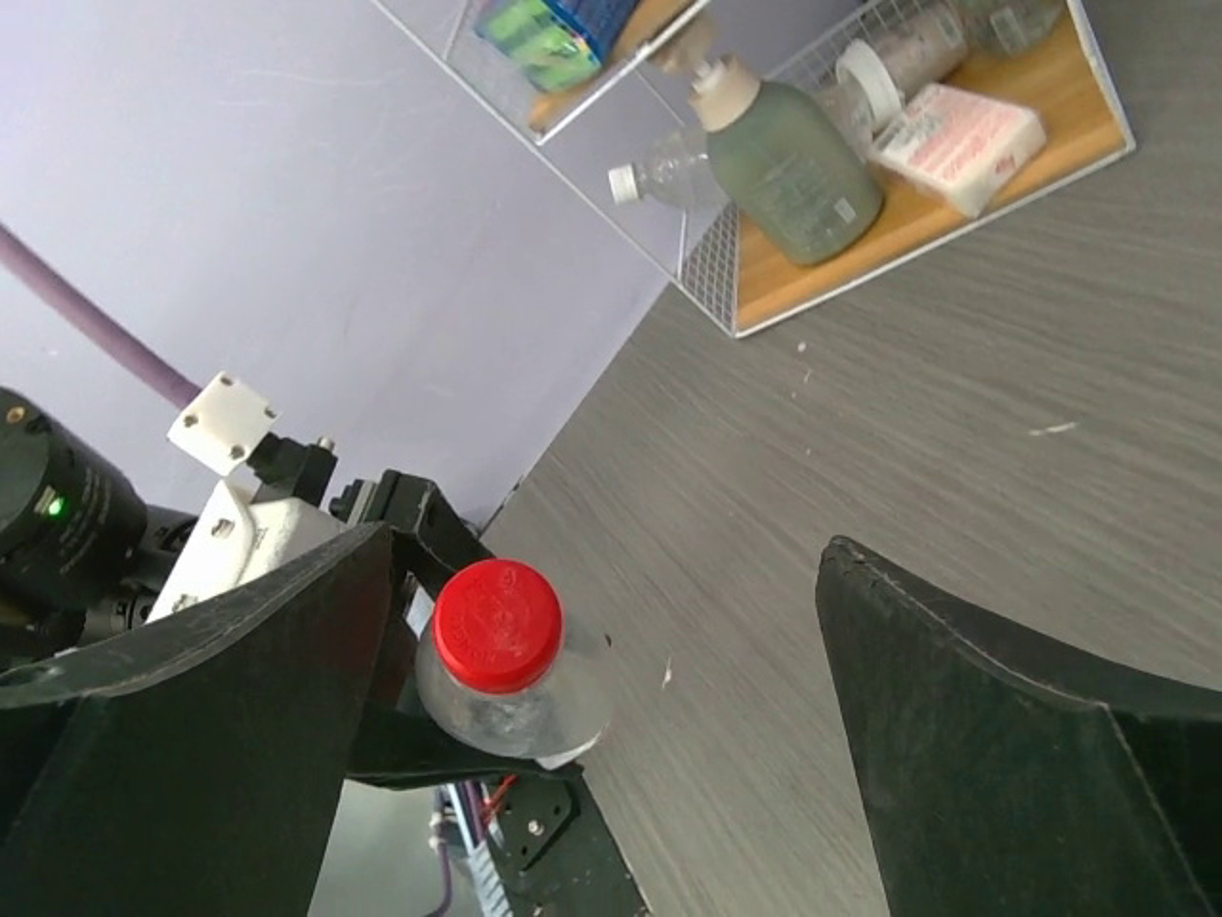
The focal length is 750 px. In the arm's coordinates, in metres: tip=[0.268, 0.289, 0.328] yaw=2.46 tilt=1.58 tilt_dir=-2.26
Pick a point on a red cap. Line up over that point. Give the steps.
Red cap: pixel (499, 619)
Where the gripper would land: (1084, 841)
Error right in the picture ≈ -0.044 m
Error up in the picture ≈ 0.005 m
Picture right, in the arm's axes = (cos(yaw), sin(yaw)) = (cos(2.46), sin(2.46)) = (-0.777, 0.630)
Picture up, in the arm's axes = (-sin(yaw), cos(yaw)) = (-0.630, -0.777)
Move = error right × picture right + error up × picture up = -0.044 × (-0.777, 0.630) + 0.005 × (-0.630, -0.777) = (0.031, -0.032) m
Goal = tip + move = (0.268, 0.289) + (0.031, -0.032) = (0.299, 0.257) m
Length of the move = √(0.031² + (-0.032)²) = 0.045 m
Lined up before moving (within 0.02 m)? 0.045 ≥ 0.02, so no
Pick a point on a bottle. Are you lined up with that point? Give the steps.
Bottle: pixel (783, 161)
Where the gripper would land: (1084, 841)
Error right in the picture ≈ -0.003 m
Error up in the picture ≈ 0.407 m
Picture right, in the arm's axes = (cos(yaw), sin(yaw)) = (cos(2.46), sin(2.46)) = (-0.777, 0.630)
Picture up, in the arm's axes = (-sin(yaw), cos(yaw)) = (-0.630, -0.777)
Move = error right × picture right + error up × picture up = -0.003 × (-0.777, 0.630) + 0.407 × (-0.630, -0.777) = (-0.254, -0.318) m
Goal = tip + move = (0.268, 0.289) + (-0.254, -0.318) = (0.014, -0.029) m
Length of the move = √((-0.254)² + (-0.318)²) = 0.407 m
Lined up (within 0.02 m)? 0.407 ≥ 0.02, so no
